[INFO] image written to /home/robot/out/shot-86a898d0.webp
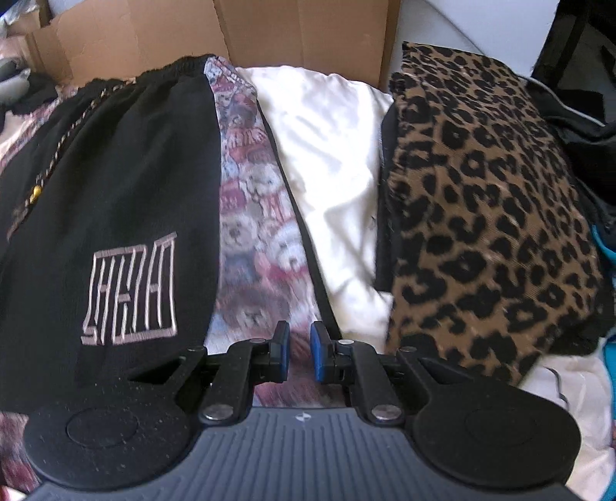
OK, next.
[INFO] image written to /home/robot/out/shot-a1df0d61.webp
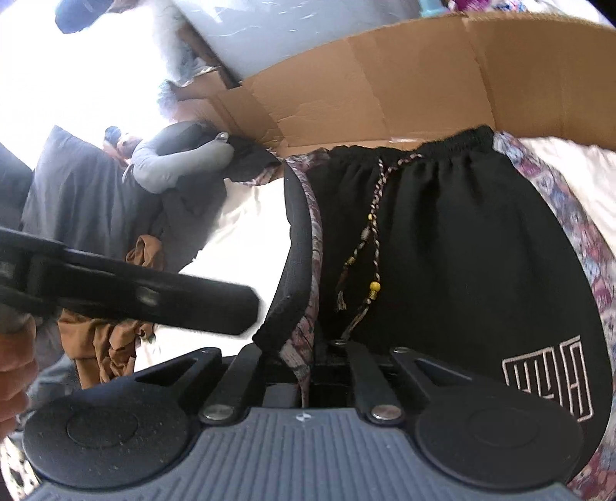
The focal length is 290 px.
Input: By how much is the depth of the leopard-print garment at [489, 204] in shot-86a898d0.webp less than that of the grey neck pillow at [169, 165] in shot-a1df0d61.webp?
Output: 0.422 meters
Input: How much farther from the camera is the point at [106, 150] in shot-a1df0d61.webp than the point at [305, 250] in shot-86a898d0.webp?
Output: 0.439 meters
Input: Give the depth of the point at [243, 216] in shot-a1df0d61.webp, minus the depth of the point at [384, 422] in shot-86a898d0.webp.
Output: 0.507 meters
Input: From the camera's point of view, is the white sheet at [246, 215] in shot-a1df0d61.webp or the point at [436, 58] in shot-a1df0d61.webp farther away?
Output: The white sheet at [246, 215] in shot-a1df0d61.webp
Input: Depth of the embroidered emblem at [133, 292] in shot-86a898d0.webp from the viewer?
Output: ~0.173 meters
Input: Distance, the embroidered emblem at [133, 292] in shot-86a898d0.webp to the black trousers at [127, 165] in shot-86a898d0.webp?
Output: ~0.134 meters
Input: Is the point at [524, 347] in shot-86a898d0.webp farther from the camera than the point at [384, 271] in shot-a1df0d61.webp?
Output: No
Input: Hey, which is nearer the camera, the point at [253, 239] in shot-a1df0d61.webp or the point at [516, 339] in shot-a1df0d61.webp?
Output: The point at [516, 339] in shot-a1df0d61.webp
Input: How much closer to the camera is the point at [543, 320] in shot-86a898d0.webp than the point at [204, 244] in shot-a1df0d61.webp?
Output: 0.425 meters
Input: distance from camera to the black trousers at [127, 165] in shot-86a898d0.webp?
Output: ~0.224 meters
